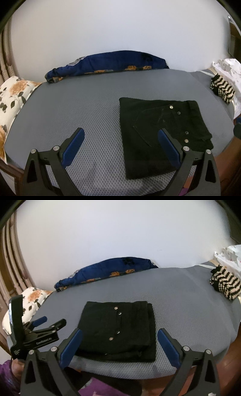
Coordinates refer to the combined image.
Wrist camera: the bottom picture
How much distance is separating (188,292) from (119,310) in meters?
0.329

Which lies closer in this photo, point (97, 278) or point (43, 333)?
point (43, 333)

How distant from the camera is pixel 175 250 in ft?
1.705

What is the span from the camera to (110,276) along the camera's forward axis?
0.625 m

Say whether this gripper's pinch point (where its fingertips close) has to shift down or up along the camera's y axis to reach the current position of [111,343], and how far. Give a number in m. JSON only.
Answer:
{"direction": "down", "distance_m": 0.070}

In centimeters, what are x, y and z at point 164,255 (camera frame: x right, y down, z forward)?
(32.7, -33.9, 56.2)

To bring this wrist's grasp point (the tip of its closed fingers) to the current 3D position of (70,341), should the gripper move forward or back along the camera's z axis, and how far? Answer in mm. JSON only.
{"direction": "back", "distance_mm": 50}

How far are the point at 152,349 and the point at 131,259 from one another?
54.7 centimetres

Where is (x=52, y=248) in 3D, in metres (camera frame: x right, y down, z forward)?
(-0.620, -0.490, 0.580)

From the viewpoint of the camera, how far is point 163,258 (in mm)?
575

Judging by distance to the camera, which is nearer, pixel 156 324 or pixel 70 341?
pixel 70 341

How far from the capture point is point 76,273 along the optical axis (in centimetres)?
63.4

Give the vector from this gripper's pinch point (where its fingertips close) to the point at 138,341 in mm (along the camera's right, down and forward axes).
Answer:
(43, 58, 71)

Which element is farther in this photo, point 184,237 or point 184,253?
point 184,253

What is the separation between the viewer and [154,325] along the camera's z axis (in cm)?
25.1

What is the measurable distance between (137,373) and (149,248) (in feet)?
2.256

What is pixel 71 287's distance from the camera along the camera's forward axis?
2.265 feet

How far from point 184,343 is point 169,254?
2.011 feet

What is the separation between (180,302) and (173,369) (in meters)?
0.249

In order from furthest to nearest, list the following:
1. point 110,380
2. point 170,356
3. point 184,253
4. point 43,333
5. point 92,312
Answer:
1. point 184,253
2. point 92,312
3. point 110,380
4. point 43,333
5. point 170,356

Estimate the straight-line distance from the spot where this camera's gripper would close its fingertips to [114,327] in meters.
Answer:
0.137

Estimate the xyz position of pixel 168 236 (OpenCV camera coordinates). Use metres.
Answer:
(0.342, -0.461, 0.466)

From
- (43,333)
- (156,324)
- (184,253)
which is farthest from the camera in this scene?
(184,253)

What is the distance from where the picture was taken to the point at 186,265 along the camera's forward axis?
56.5 centimetres

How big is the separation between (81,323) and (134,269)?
0.464m

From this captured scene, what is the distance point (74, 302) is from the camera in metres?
0.490

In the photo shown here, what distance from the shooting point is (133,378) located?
0.167 meters
